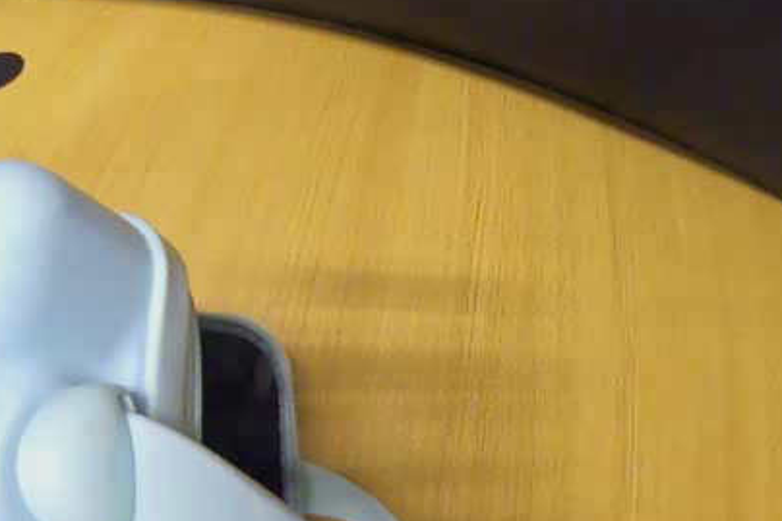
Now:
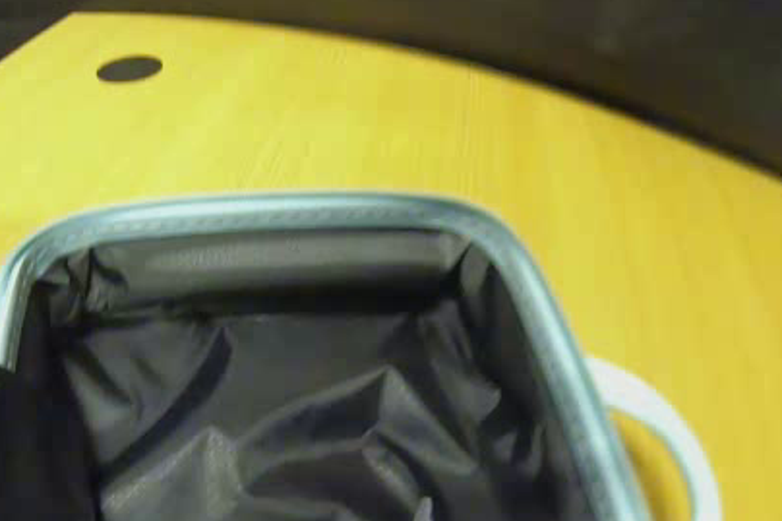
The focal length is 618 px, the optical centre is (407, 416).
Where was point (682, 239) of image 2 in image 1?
[543, 235]
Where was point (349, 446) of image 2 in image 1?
hidden
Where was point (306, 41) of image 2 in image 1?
[184, 9]
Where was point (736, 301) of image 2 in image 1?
[586, 305]
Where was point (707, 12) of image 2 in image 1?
out of view
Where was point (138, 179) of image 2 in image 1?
out of view
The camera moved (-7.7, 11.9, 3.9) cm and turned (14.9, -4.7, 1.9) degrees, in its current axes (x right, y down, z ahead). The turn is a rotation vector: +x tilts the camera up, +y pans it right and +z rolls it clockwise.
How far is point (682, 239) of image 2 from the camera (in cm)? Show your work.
In image 1: (543, 235)
Lens distortion: too large to triangulate
Depth: about 44.9 cm
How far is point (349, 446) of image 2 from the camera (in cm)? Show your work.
In image 1: hidden, so can't triangulate
Depth: about 27.3 cm
